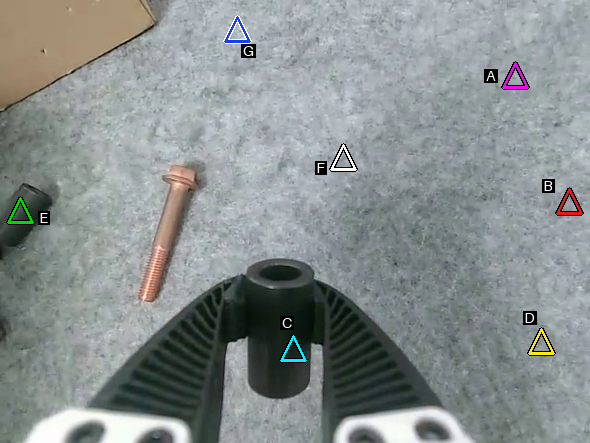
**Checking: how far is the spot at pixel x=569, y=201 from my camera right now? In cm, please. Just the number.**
20.9

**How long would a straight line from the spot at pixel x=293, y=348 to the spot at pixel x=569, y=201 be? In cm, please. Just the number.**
17.0

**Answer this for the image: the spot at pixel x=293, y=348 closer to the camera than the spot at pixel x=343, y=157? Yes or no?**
Yes

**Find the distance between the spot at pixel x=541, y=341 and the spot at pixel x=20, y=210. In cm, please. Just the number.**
28.3

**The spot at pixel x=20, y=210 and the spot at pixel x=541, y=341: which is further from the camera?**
spot at pixel x=20, y=210

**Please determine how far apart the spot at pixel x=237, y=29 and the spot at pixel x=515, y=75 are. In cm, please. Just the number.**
17.1

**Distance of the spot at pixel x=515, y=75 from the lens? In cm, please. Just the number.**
23.2

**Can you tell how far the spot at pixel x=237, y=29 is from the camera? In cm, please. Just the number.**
27.0

